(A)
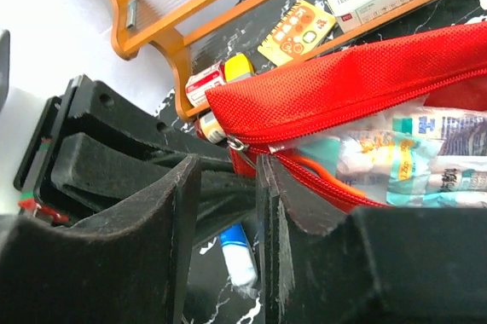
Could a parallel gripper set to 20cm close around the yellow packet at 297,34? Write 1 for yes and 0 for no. 1
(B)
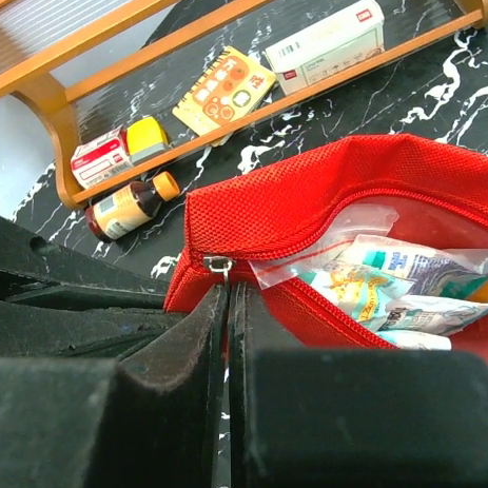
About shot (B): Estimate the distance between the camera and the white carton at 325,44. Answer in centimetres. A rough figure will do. 40
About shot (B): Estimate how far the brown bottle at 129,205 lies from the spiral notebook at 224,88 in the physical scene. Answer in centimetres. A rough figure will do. 17
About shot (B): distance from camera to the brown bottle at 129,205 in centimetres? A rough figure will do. 43
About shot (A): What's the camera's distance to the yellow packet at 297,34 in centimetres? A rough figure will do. 50
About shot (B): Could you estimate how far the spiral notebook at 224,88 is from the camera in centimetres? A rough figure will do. 47
